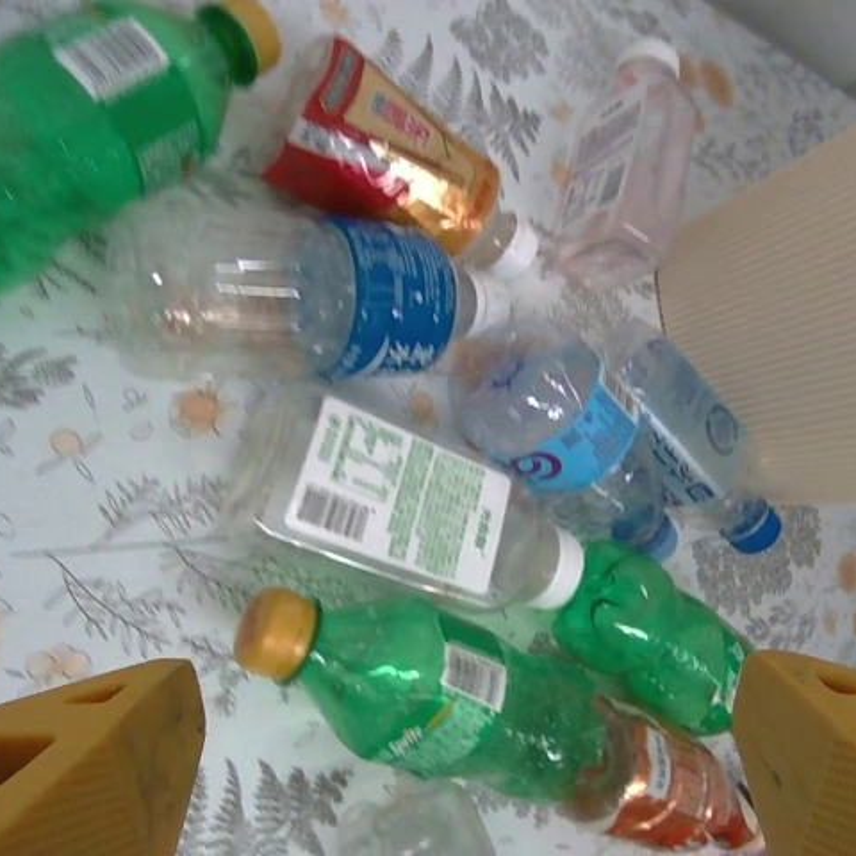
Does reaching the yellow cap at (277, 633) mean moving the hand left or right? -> left
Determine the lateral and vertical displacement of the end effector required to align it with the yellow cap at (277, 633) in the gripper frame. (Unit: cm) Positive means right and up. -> [-6.3, -9.3]
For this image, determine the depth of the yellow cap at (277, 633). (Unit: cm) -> 23.7
